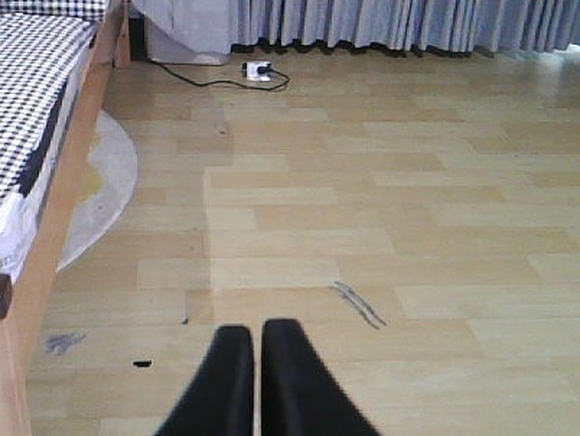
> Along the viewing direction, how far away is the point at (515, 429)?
4.5 ft
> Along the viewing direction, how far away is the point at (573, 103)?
9.3 ft
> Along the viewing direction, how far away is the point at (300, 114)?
8.4 ft
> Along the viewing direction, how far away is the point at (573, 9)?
10.4 ft
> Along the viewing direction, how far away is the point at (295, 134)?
7.9 ft
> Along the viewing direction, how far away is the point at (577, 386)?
4.9 ft
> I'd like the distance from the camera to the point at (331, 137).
7.9 ft
